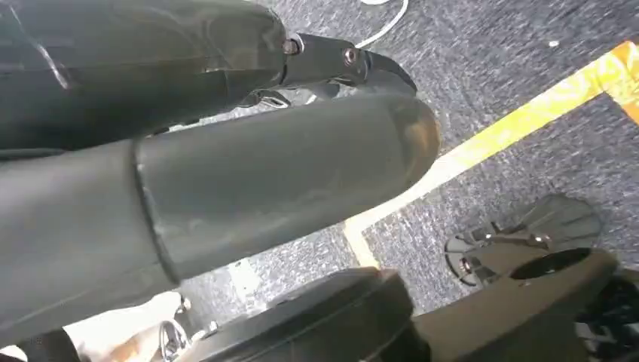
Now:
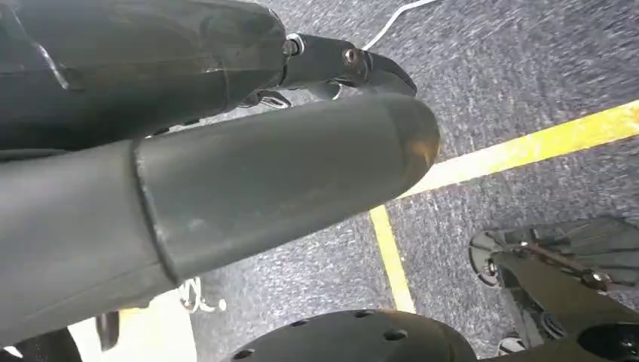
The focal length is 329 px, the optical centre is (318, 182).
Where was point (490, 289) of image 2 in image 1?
[474, 289]
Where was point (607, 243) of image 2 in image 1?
[557, 219]
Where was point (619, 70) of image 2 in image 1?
[521, 74]
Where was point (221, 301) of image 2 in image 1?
out of view
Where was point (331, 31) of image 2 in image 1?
hidden
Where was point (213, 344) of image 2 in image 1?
out of view
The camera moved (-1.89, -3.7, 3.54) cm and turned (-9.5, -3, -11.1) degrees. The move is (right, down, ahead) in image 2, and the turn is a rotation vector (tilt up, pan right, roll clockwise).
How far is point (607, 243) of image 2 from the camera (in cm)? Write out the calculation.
Same point in image 1: (557, 219)
Lens distortion: small
Corrected for the turn = (557, 219) rotated by (9.5, 3, 11.1) degrees = (573, 213)
Shift in x = 573 - 607 = -34 px
Pixels from centre = 573 - 318 = 255 px
Depth = (focal length × move right - pixels from centre × move ahead) / shift = (329 × (-1.89) - 255 × 3.54) / (-34) = (-621.81 - 902.7) / (-34) = -1524.51 / (-34) = 44.8 cm
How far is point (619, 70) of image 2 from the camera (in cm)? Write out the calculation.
Same point in image 1: (521, 74)
Lens distortion: small
Corrected for the turn = (521, 74) rotated by (9.5, 3, 11.1) degrees = (584, 53)
Shift in x = 584 - 619 = -35 px
Pixels from centre = 584 - 318 = 266 px
Depth = (focal length × move right - pixels from centre × move ahead) / shift = (329 × (-1.89) - 266 × 3.54) / (-35) = (-621.81 - 941.64) / (-35) = -1563.45 / (-35) = 44.7 cm
